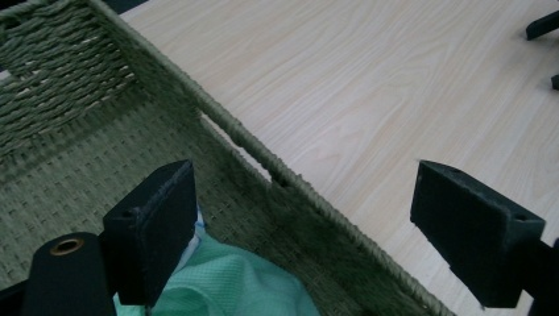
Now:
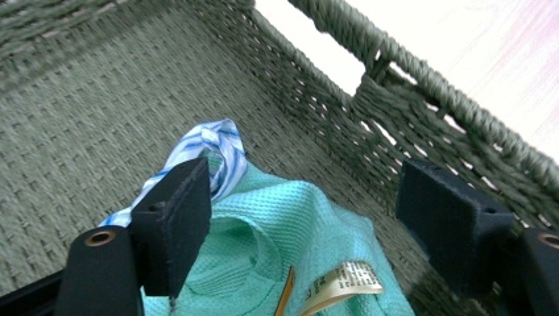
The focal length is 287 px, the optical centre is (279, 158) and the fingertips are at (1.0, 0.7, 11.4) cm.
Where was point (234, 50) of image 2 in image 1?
[196, 136]
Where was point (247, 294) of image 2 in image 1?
out of view
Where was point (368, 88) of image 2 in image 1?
[275, 186]
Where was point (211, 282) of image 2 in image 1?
out of view
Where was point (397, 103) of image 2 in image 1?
[293, 199]
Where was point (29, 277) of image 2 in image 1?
out of view
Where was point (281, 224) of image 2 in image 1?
[221, 290]
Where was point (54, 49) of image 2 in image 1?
[47, 143]
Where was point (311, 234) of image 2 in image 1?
[239, 299]
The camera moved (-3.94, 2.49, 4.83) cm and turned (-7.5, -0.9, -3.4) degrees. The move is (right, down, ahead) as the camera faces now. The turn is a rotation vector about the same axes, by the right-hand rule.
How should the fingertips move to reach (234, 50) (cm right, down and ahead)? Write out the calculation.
In image 1: (196, 136)
Lens distortion: small
With the camera's turn undone = (196, 136) rotated by (7.5, 0.9, 3.4) degrees = (202, 93)
Parallax in y = 93 − 50 = 43 px
Pixels from centre = 93 − 158 = -65 px
Depth = (focal length × move down − pixels from centre × move ahead) / parallax = (287 × 2.49 − (-65) × 4.83) / 43 = (714.63 − (-313.95)) / 43 = 1028.58 / 43 = 23.9 cm
Right of the camera = (x − centre x) × depth / focal length = (234 − 279) × 23.9 / 287 = -3.7 cm
Down from the camera = (y − centre y) × depth / focal length = (50 − 158) × 23.9 / 287 = -9.0 cm
Offset = (right, down, depth) − fingertips = (-3.7, -9.0, 23.9) − (1.0, 0.7, 11.4) = (-4.7, -9.7, 12.5) cm
Is that point where the fingertips would close? no
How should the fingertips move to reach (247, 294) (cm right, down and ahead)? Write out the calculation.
In image 1: out of view, so can't triangulate
Depth by eye ≈ 16.7 cm
Right of the camera = (x − centre x) × depth / focal length = (247 − 279) × 16.7 / 287 = -1.9 cm
Down from the camera = (y − centre y) × depth / focal length = (294 − 158) × 16.7 / 287 = 7.9 cm
Offset = (right, down, depth) − fingertips = (-1.9, 7.9, 16.7) − (1.0, 0.7, 11.4) = (-2.9, 7.2, 5.3) cm
Is that point where the fingertips would close? no
